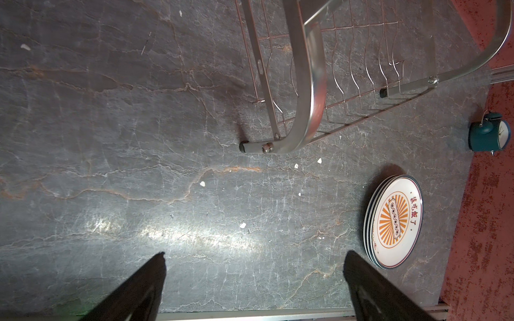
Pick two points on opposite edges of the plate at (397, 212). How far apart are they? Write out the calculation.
True size ≈ 17.9 cm
Edge pixels: (389, 268), (402, 175)
Size in pixels = √((402 - 389)² + (268 - 175)²) = 94 px
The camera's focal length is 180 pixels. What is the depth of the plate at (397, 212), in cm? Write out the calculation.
Depth = focal length × true size / size in pixels = 180 × 17.9 / 94 = 34.3 cm
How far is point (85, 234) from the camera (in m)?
0.180
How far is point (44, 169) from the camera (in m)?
0.164
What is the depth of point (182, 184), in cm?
21.4
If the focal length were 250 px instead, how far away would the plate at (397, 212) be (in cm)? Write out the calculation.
Depth = focal length × true size / size in pixels = 250 × 17.9 / 94 = 47.6 cm
